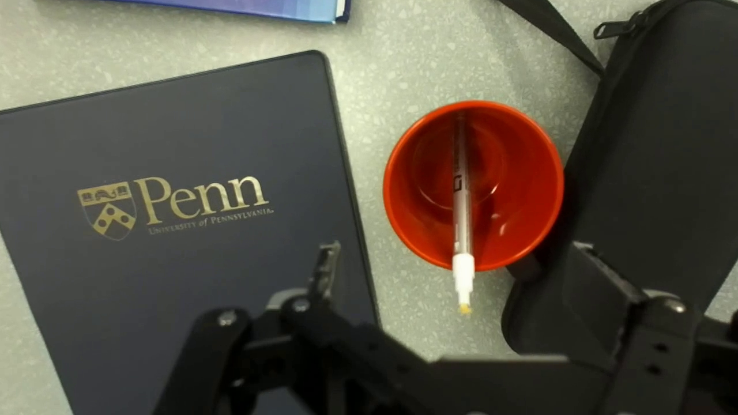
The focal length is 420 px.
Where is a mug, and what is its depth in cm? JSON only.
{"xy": [533, 187], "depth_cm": 23.3}
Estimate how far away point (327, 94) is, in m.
0.29
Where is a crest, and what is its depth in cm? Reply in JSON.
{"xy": [108, 210], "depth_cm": 30.7}
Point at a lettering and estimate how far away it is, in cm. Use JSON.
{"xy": [203, 197], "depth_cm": 30.5}
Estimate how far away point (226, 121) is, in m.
0.29
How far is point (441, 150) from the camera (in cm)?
28.1
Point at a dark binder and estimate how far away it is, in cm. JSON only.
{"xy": [181, 253], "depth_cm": 31.5}
